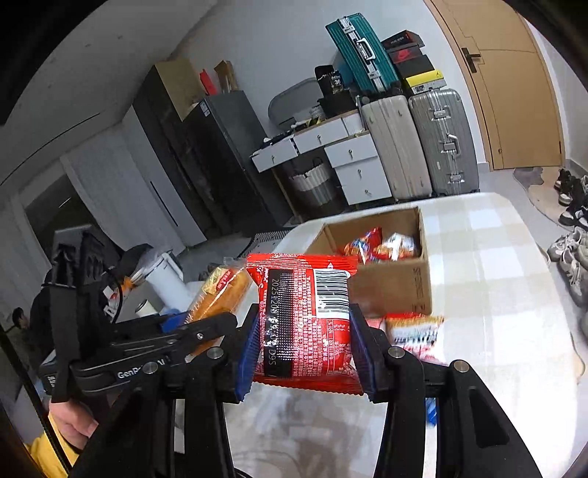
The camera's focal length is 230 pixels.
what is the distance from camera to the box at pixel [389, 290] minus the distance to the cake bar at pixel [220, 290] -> 9.3 cm
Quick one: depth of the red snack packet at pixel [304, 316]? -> 10.9 cm
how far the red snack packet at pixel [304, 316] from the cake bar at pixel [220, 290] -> 13.8 cm
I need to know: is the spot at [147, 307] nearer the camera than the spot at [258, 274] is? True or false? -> false
